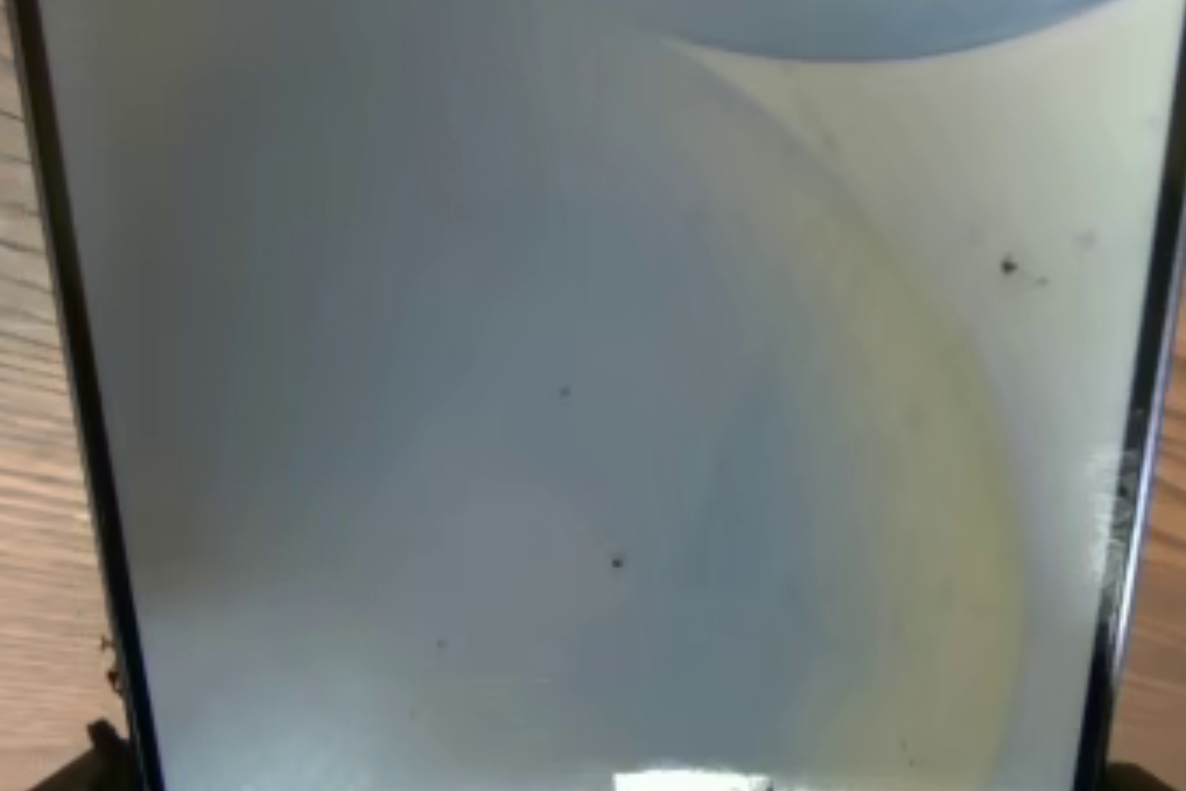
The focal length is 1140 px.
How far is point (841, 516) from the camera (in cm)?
8.2
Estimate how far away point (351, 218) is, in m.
0.074
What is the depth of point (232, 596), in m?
0.082
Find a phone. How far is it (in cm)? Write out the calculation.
Position in the image: (613, 106)
Opposite edges: (78, 404), (1159, 404)
Span in pixels = 1159 - 78 = 1081 px
True span ≈ 7.6 cm
Distance = focal length * true span / span in pixels = 1140 * 7.6 / 1081 = 8.0 cm
